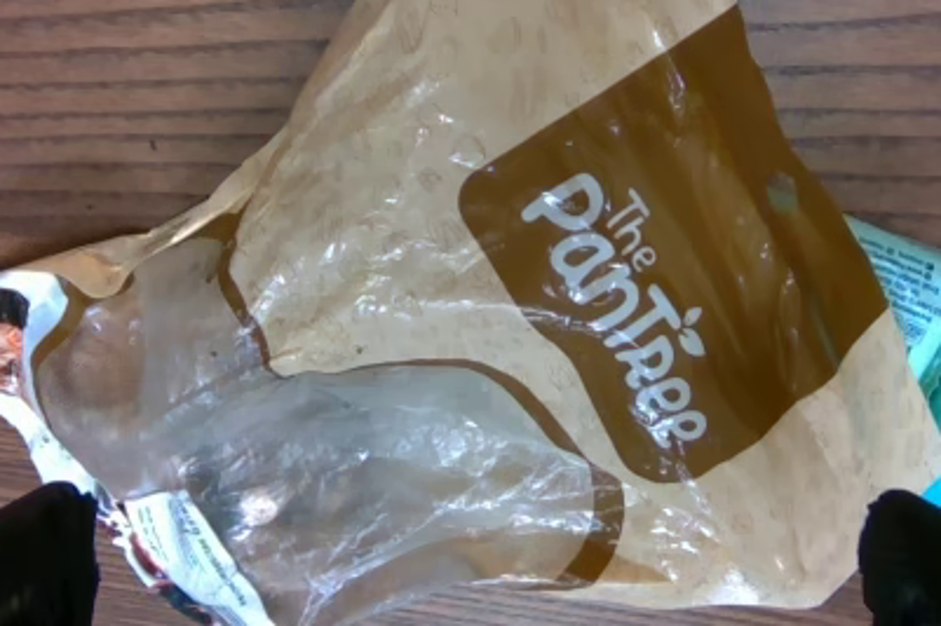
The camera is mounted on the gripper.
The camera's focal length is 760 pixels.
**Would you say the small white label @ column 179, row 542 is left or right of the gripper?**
left

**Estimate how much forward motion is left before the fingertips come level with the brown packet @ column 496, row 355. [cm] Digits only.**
4.8

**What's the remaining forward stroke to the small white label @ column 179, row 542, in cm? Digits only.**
6.8

